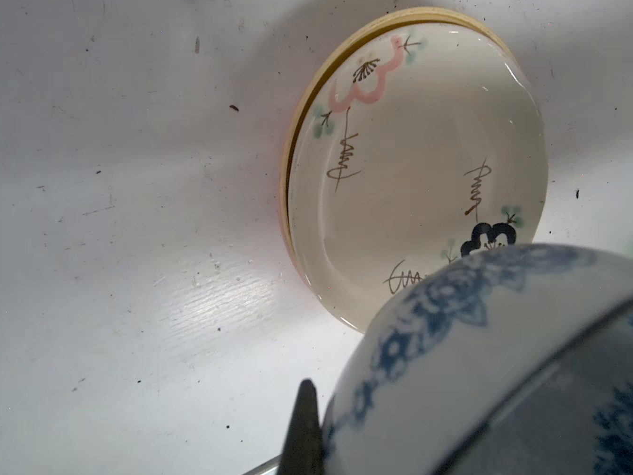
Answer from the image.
Find a cream floral plate and give the pixel.
(411, 171)
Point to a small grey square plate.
No small grey square plate in this image.
